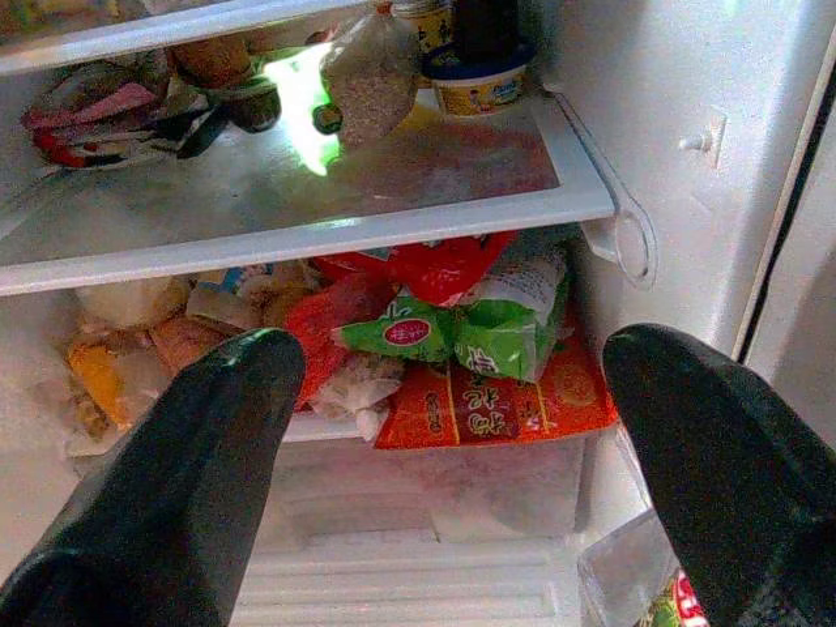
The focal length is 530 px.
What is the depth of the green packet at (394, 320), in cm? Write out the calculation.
Real size: about 5.6 cm
Endpoints: (389, 356), (399, 294)
Size in the image = sqrt((399 - 389)^2 + (356 - 294)^2) = 63 px
Depth = focal length * real size / size in the image = 530 * 5.6 / 63 = 47.1 cm
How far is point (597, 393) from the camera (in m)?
0.455
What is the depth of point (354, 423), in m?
0.502
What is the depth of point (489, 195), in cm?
38.7
